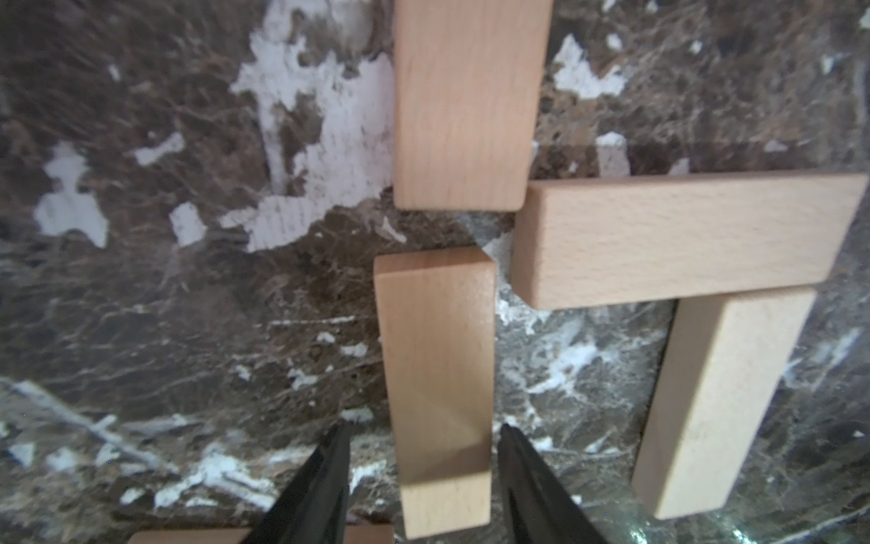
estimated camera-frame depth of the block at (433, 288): 2.8 in
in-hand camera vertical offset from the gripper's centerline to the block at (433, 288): up 2.1 in
